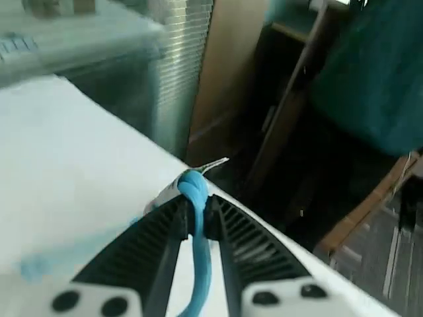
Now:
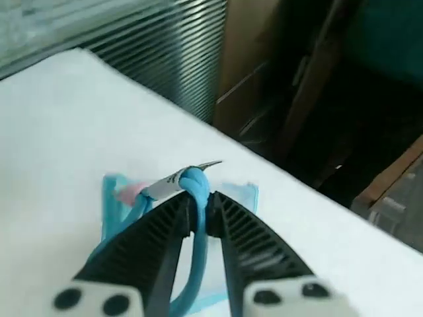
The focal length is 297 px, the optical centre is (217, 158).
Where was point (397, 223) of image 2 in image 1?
[354, 272]
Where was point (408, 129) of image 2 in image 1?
[363, 180]
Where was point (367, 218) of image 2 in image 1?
[329, 264]
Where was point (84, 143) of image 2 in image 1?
[52, 166]
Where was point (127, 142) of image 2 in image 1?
[98, 169]
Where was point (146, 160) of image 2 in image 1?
[115, 187]
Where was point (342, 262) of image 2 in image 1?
hidden
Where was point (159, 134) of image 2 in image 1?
[131, 163]
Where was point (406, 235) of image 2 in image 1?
[363, 284]
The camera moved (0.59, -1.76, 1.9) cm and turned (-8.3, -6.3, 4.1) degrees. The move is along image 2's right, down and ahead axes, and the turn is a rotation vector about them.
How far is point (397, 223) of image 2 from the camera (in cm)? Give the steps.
In image 1: (354, 272)
Lens distortion: small
Without the rotation = (354, 272) rotated by (8.3, 6.3, -4.1) degrees = (396, 219)
Parallax in y = 219 - 223 = -4 px, too small to triangulate
Depth ~ 152.6 cm
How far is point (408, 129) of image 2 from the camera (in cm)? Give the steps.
In image 1: (363, 180)
Lens distortion: small
Without the rotation = (363, 180) rotated by (8.3, 6.3, -4.1) degrees = (406, 124)
Parallax in y = 124 - 129 = -5 px, too small to triangulate
Depth ~ 101.0 cm
